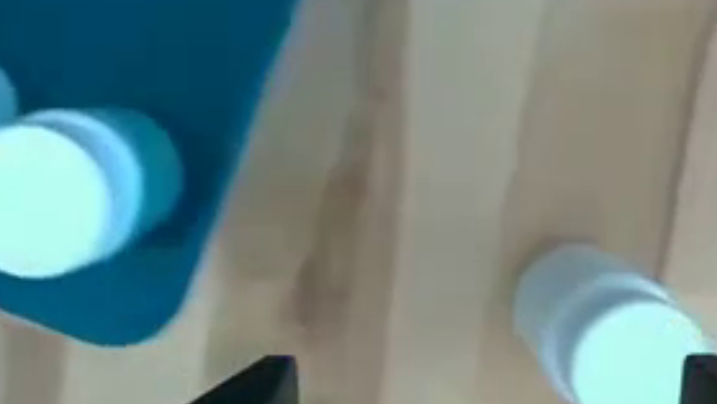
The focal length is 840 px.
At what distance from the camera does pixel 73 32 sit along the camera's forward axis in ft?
0.868

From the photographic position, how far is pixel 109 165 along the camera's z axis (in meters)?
0.204

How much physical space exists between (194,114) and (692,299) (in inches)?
6.86

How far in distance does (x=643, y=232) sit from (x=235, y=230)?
134 mm

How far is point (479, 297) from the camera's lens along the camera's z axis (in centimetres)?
27.4

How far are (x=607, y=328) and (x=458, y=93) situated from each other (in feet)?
0.317

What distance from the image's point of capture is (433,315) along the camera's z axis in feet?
0.903

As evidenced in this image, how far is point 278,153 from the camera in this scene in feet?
0.884

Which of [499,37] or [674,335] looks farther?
[499,37]

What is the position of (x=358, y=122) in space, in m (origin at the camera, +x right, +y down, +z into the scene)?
(0.001, -0.025, 0.268)

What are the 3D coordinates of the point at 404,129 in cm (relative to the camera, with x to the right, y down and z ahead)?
(1.5, -2.3, 26.8)

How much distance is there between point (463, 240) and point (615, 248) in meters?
0.051

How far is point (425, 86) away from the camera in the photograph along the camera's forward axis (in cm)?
26.7

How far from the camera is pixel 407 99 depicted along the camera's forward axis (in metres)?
0.267

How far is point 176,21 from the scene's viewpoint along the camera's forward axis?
26.4 centimetres

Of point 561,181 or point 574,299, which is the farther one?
point 561,181

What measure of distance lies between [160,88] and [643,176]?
0.513ft

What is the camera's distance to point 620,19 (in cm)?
26.4

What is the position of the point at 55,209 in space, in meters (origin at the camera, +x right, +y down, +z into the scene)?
(-0.069, 0.002, 0.198)

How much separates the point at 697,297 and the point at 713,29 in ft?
0.289

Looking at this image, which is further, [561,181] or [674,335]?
[561,181]
